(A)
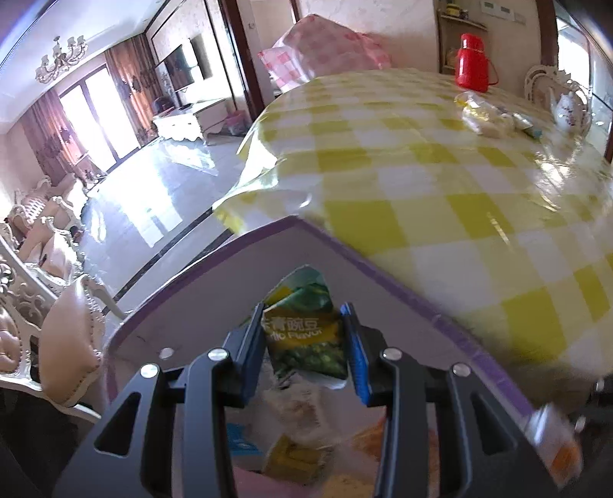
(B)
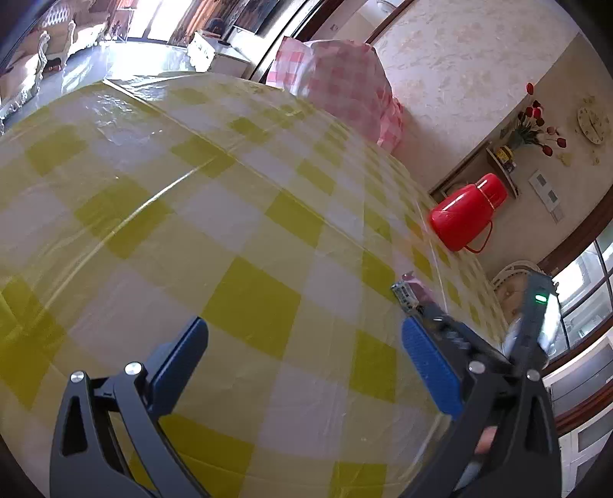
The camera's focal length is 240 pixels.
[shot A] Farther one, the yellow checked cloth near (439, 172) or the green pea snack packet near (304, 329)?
the yellow checked cloth

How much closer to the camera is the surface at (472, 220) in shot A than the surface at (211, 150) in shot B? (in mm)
47 mm

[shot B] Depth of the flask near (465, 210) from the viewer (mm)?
490 mm

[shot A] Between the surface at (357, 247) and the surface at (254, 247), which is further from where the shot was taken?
the surface at (254, 247)

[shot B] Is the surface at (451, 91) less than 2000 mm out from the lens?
yes

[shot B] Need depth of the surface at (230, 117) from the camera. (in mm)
276 mm

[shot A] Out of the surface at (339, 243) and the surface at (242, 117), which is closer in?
the surface at (339, 243)

